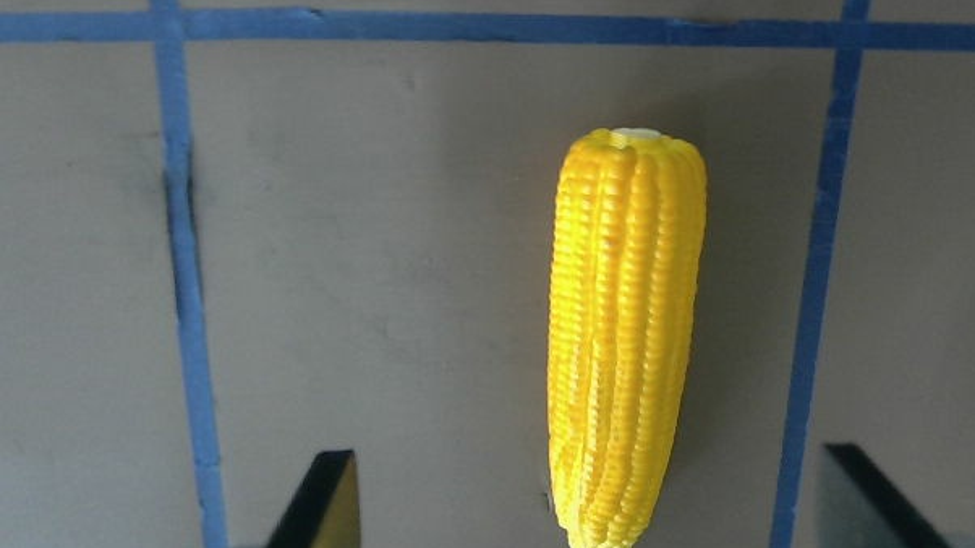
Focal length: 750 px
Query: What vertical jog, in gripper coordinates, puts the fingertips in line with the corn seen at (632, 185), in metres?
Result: 0.052 m up
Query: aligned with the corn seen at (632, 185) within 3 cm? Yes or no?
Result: no
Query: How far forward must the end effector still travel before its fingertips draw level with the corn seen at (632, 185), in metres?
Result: 0.086 m
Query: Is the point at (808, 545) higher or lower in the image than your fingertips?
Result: lower
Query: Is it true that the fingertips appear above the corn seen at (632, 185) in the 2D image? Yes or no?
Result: no
